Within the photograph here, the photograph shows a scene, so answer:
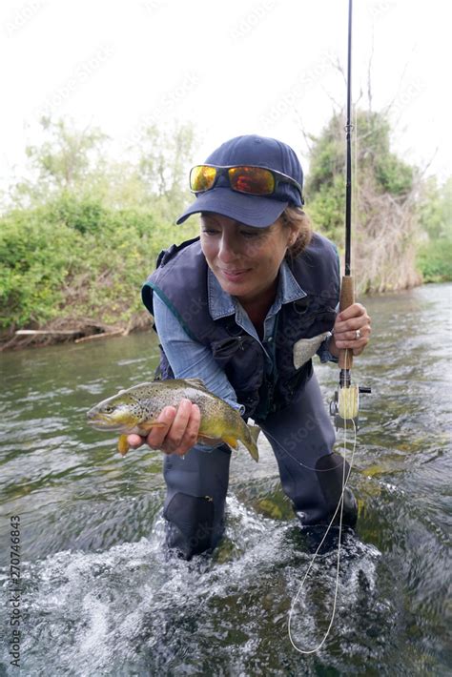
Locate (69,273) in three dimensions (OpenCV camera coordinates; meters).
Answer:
(-5.70, -2.37, 17.39)

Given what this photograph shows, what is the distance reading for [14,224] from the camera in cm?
1530

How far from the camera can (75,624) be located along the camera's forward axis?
289 cm

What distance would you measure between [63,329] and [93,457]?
38.3 feet

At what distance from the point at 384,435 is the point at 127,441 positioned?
3.92 m

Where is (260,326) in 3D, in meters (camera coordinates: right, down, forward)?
(0.22, -0.07, 2.96)

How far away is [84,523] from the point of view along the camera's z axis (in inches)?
160

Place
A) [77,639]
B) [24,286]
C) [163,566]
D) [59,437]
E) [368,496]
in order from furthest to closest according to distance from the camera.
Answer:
[24,286], [59,437], [368,496], [163,566], [77,639]

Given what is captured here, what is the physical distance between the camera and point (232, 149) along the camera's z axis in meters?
2.52

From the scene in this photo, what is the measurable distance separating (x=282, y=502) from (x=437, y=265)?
3626 centimetres

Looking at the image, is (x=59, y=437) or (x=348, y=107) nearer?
(x=348, y=107)

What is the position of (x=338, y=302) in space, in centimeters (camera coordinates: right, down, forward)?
(73, -23, 310)

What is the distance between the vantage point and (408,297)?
21.8 metres

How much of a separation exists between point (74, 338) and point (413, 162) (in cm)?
2228

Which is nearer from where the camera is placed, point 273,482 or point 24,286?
point 273,482

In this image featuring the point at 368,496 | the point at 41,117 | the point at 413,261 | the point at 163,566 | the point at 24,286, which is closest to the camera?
the point at 163,566

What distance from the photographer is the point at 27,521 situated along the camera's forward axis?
4191 mm

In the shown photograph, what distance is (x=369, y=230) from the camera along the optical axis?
27.5 meters

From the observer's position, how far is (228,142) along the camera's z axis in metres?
2.60

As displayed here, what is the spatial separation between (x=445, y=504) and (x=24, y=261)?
48.6ft

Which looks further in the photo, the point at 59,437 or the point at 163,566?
the point at 59,437

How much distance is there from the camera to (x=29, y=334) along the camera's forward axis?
1527 centimetres

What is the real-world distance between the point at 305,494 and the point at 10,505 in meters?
2.92
